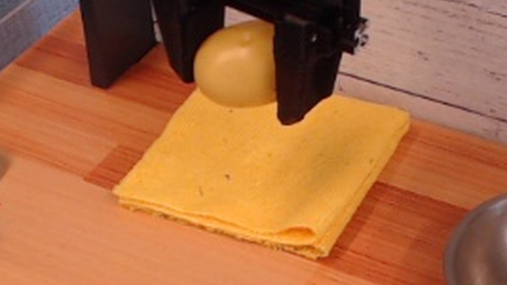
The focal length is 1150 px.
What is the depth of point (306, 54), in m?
0.417
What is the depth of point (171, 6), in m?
0.443
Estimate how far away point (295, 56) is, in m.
0.420
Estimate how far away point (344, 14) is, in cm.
41.0
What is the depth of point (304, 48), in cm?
41.6
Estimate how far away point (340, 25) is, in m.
0.413
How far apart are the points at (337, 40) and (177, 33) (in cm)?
7.2
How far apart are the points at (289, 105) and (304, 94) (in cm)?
1.0
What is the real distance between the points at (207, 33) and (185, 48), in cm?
1.4
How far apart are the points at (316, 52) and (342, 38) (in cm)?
1.2
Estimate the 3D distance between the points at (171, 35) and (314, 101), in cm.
6.2
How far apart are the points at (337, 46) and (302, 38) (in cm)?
1.4
